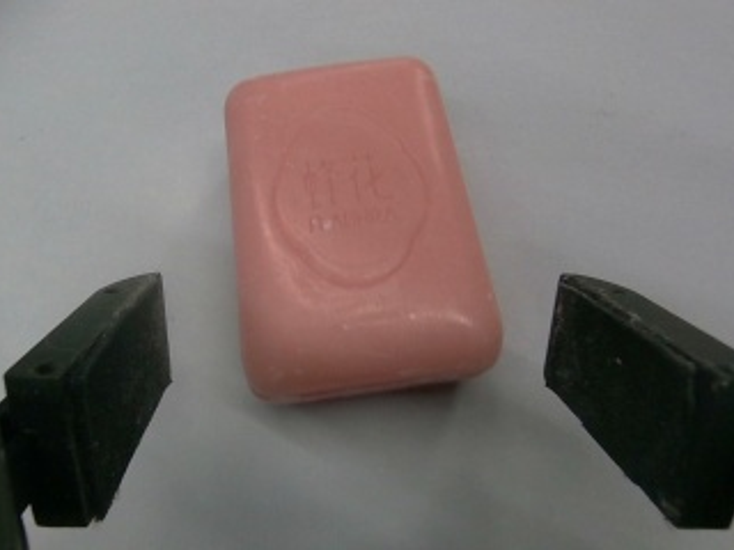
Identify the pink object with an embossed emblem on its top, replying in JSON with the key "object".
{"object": "bar of soap"}
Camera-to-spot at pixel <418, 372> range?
The depth of the spot at pixel <418, 372> is 99 mm.
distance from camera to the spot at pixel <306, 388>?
As far as I can tell, the spot at pixel <306, 388> is 98 mm from the camera.
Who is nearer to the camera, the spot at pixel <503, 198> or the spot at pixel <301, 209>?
Between the spot at pixel <503, 198> and the spot at pixel <301, 209>, the lens is nearest to the spot at pixel <301, 209>.
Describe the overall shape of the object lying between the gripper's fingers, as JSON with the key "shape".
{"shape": "rectangular block with rounded corners"}
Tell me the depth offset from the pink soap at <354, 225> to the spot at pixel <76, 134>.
Relative to the camera, the spot at pixel <76, 134> is deeper than the pink soap at <354, 225> by 39 mm.
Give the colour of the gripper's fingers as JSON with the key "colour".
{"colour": "black"}
